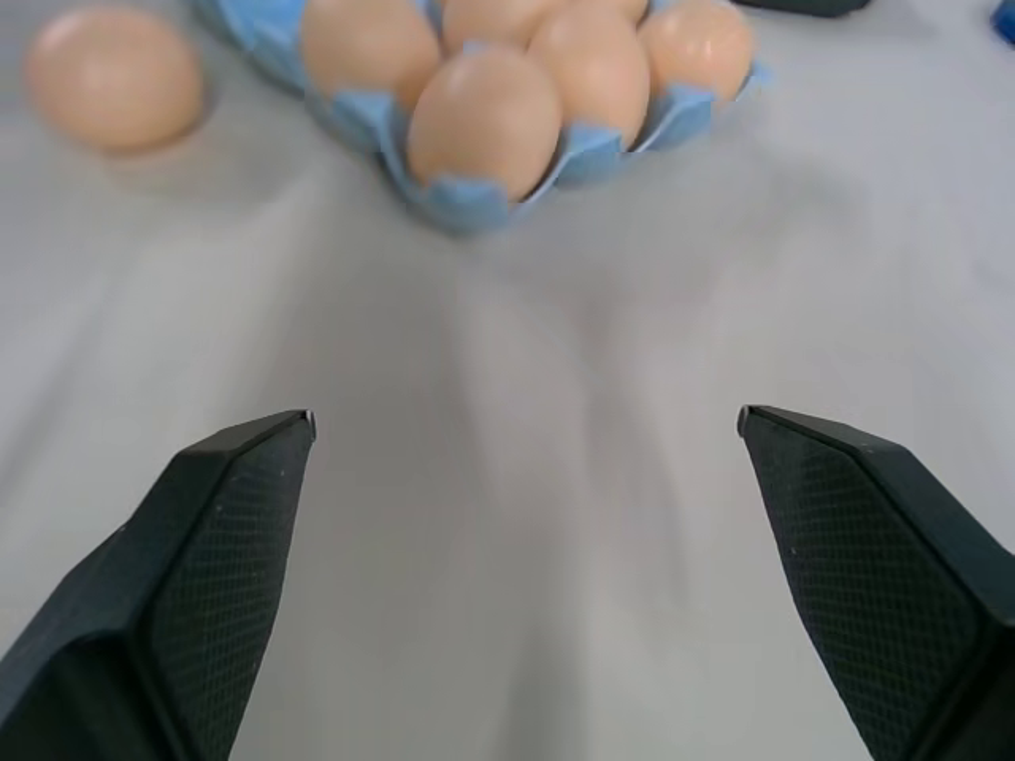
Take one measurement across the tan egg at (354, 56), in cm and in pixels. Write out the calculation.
Real span ~ 4.6 cm
Edge pixels: (302, 56), (440, 56)
Apparent span = 440 - 302 = 138 px
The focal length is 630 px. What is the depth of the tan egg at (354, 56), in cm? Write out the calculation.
Distance from the camera = focal length * real span / apparent span = 630 * 4.6 / 138 = 21.0 cm
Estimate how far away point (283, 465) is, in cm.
9.0
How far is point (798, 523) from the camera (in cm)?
8.6
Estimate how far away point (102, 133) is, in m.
0.19
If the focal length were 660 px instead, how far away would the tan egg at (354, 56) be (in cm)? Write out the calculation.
Distance from the camera = focal length * real span / apparent span = 660 * 4.6 / 138 = 22.0 cm
